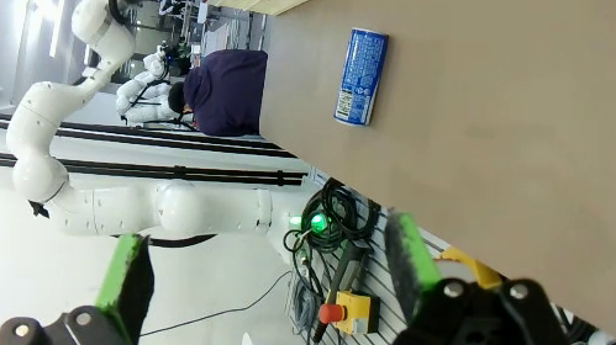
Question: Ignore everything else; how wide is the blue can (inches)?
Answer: ~2.0 inches

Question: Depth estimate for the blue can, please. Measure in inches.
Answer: ~23.3 inches

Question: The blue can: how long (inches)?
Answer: ~5.2 inches

